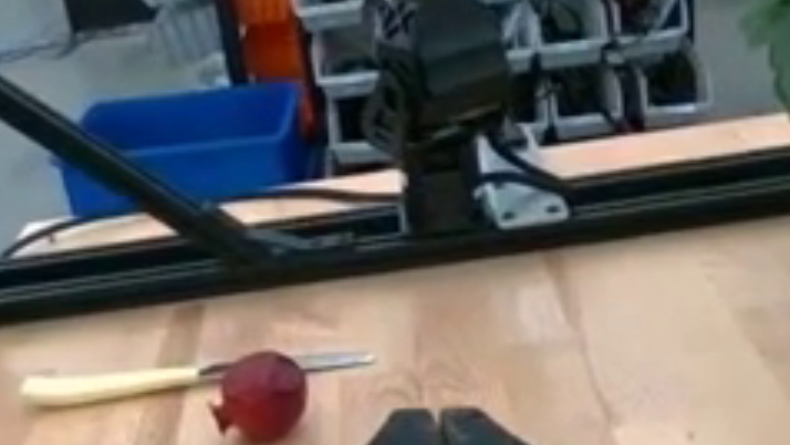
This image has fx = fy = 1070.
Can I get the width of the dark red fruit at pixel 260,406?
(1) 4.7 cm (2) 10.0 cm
1
